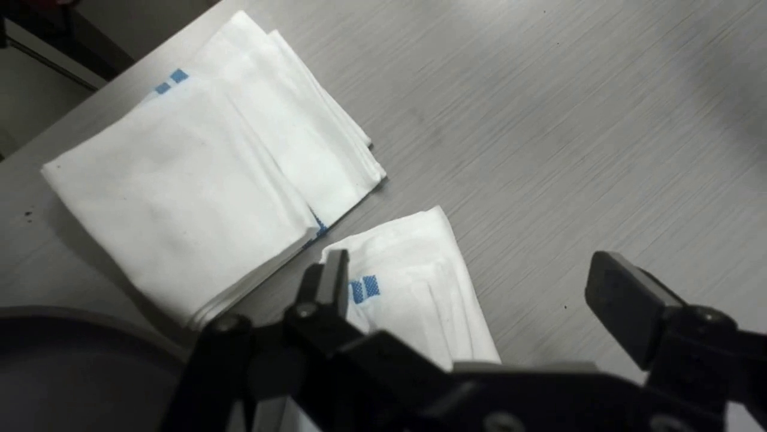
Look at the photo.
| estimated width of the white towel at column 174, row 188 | 127 mm |
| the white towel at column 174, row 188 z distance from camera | 311 mm |
